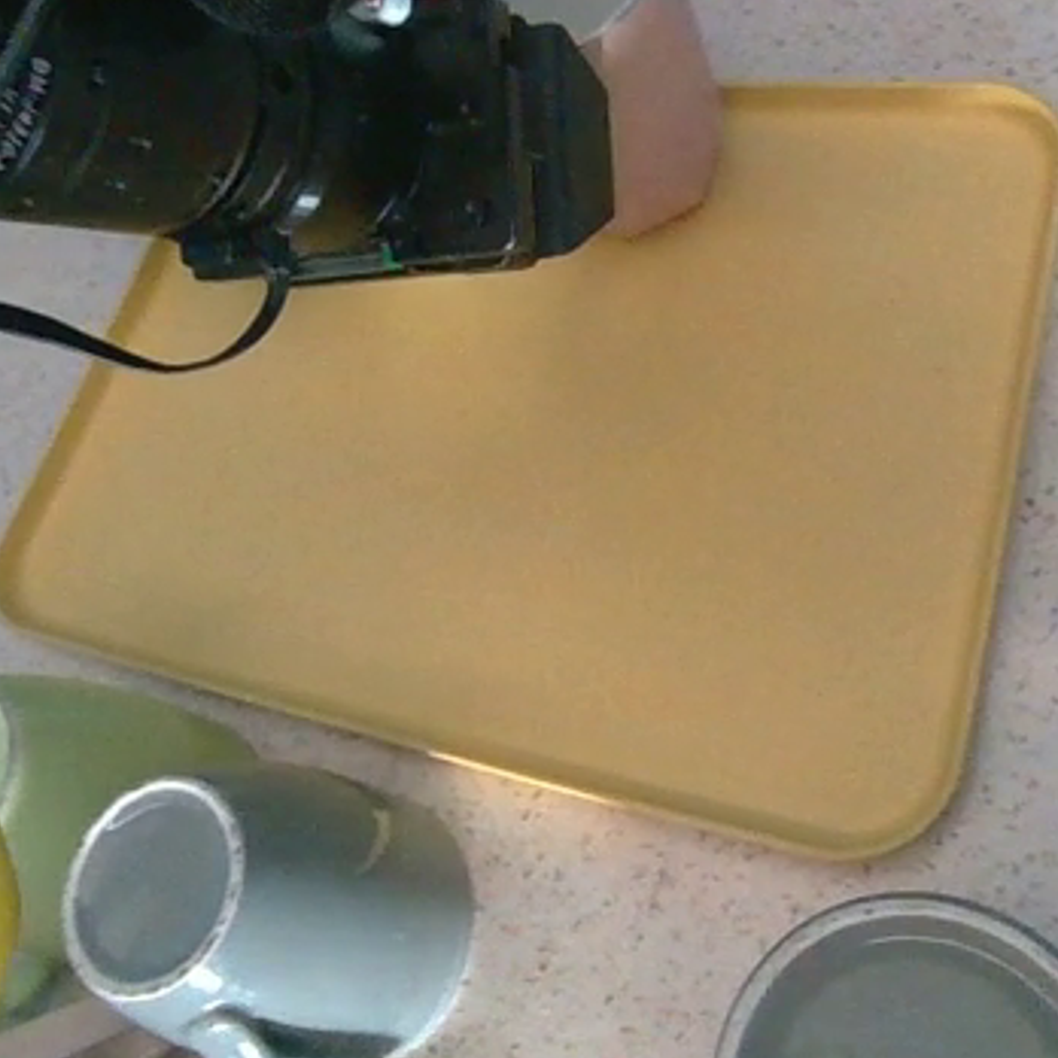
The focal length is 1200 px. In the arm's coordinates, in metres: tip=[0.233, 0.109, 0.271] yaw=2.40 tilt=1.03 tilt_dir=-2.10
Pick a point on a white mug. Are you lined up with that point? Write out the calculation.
White mug: pixel (278, 913)
Where the gripper would land if lowered straight down: (872, 1002)
Error right in the image ≈ -0.142 m
Error up in the image ≈ 0.025 m
Image right, in the arm's axes = (cos(yaw), sin(yaw)) = (cos(2.40), sin(2.40)) = (-0.737, 0.675)
Image up, in the arm's axes = (-sin(yaw), cos(yaw)) = (-0.675, -0.737)
Move = error right * image right + error up * image up = -0.142 * (-0.737, 0.675) + 0.025 * (-0.675, -0.737) = (0.088, -0.114) m
Target = tip + move = (0.233, 0.109) + (0.088, -0.114) = (0.321, -0.005) m
Distance to move = sqrt(0.088^2 + (-0.114)^2) = 0.144 m
Lined up (within 0.02 m)? 0.144 >= 0.02, so no
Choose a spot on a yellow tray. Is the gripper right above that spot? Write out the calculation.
Yellow tray: pixel (627, 524)
Where the gripper would land if lowered straight down: (872, 1002)
Error right in the image ≈ -0.076 m
Error up in the image ≈ 0.154 m
Image right, in the arm's axes = (cos(yaw), sin(yaw)) = (cos(2.40), sin(2.40)) = (-0.737, 0.675)
Image up, in the arm's axes = (-sin(yaw), cos(yaw)) = (-0.675, -0.737)
Move = error right * image right + error up * image up = -0.076 * (-0.737, 0.675) + 0.154 * (-0.675, -0.737) = (-0.048, -0.165) m
Target = tip + move = (0.233, 0.109) + (-0.048, -0.165) = (0.185, -0.056) m
Distance to move = sqrt((-0.048)^2 + (-0.165)^2) = 0.172 m
Lined up (within 0.02 m)? 0.172 >= 0.02, so no
